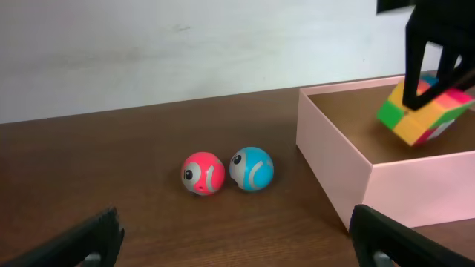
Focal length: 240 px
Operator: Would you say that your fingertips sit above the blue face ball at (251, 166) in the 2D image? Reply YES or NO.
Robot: NO
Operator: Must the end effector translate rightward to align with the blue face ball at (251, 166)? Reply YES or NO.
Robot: YES
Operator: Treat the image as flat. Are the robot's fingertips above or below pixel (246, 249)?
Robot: above
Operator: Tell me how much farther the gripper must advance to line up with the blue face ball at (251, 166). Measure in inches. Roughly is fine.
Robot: 7 in
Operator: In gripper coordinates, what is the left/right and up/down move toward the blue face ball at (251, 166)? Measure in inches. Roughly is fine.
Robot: right by 1 in; down by 4 in
